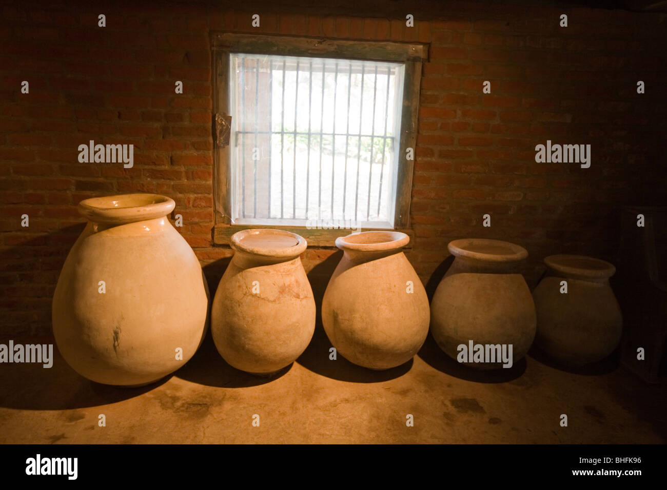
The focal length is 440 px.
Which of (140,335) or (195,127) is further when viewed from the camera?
(195,127)

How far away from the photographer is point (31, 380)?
2.79 metres

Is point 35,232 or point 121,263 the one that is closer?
point 121,263

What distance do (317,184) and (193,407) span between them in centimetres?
183

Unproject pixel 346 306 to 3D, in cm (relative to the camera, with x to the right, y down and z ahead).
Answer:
(8, 40, 285)

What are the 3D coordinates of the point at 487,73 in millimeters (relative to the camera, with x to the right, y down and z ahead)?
(1123, -1250, 3186)

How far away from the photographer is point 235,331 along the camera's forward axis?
8.82 ft

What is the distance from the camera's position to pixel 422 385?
2.92m

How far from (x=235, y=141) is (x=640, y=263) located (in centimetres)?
310

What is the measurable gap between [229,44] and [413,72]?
4.26ft

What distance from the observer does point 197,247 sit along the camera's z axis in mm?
3271

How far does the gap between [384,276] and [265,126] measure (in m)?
1.47

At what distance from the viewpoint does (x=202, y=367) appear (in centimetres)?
303

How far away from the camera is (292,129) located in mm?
3352

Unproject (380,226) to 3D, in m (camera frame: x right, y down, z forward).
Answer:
(0.38, -0.15, 3.50)

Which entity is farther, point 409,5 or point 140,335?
point 409,5

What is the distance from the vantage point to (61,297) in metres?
2.52

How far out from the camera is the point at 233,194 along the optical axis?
11.1 feet

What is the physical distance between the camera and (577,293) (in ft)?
9.95

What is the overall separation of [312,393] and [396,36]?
2479 mm
